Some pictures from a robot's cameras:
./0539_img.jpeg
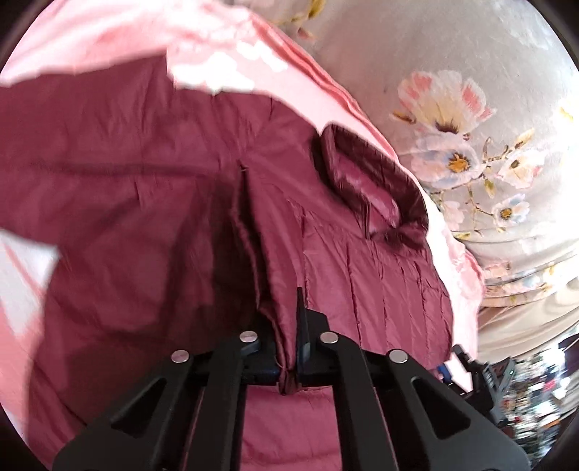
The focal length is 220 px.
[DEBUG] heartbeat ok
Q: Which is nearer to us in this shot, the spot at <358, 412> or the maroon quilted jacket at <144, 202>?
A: The spot at <358, 412> is closer to the camera.
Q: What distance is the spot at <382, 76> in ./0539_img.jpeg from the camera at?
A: Its depth is about 31.5 cm.
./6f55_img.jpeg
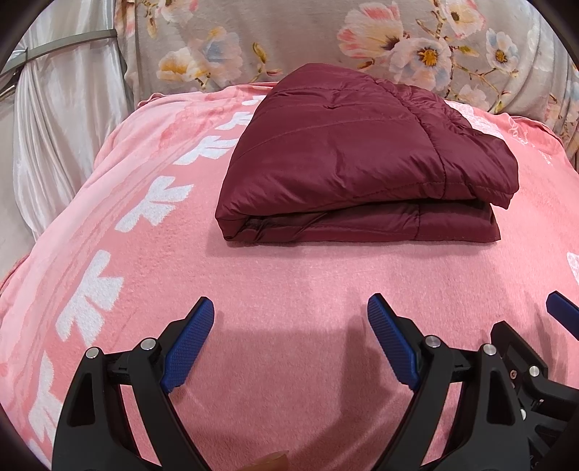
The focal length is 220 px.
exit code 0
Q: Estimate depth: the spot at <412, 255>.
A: Around 14.5 cm.
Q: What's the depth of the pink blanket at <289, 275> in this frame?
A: The depth is 15.1 cm.
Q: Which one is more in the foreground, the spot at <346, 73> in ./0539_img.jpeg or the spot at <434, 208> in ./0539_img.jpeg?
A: The spot at <346, 73> in ./0539_img.jpeg, by the look of it.
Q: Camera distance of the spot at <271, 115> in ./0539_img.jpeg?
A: Its depth is about 21.8 cm.
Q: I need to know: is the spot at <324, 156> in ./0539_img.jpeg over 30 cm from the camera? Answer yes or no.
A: no
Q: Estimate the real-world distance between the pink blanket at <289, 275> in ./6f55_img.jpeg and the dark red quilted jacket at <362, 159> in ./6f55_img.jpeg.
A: Somewhere around 8.9 cm.
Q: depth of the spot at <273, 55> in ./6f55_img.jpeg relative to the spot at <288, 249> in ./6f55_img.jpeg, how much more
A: 29.1 cm more distance.
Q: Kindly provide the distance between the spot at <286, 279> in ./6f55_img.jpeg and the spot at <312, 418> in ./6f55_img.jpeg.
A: Around 9.1 cm, point to point.
